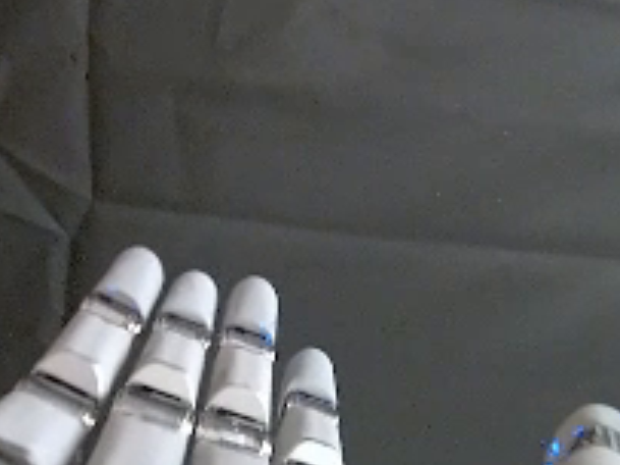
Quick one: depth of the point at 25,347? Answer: 53.6 centimeters
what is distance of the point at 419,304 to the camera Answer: 64.0 centimeters
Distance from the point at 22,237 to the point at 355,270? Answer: 27.8 centimeters
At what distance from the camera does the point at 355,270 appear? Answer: 61.5 centimeters
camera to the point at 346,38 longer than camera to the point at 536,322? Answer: No
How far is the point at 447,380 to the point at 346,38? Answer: 30.6 centimeters
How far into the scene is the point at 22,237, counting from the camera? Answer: 52.6 centimeters
